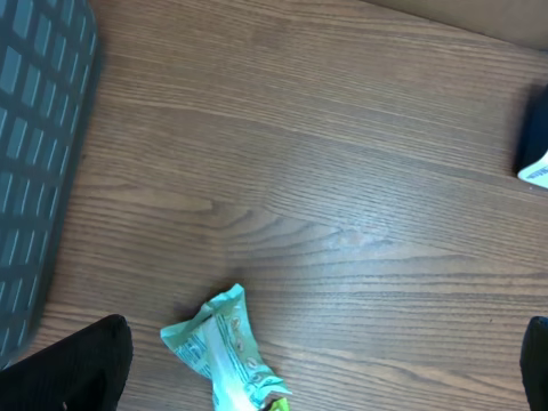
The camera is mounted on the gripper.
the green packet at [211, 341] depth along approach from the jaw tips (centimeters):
16.0
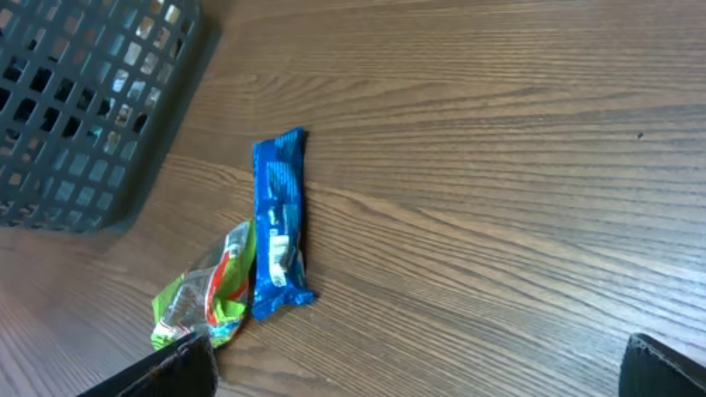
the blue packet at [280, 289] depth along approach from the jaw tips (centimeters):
25.8
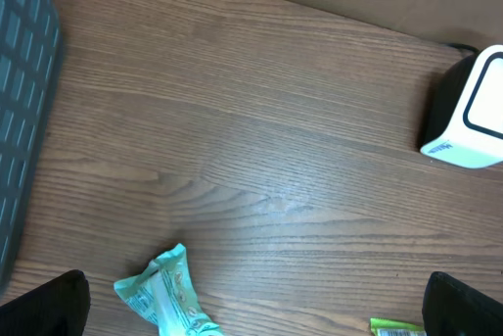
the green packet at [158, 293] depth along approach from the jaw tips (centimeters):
15.9
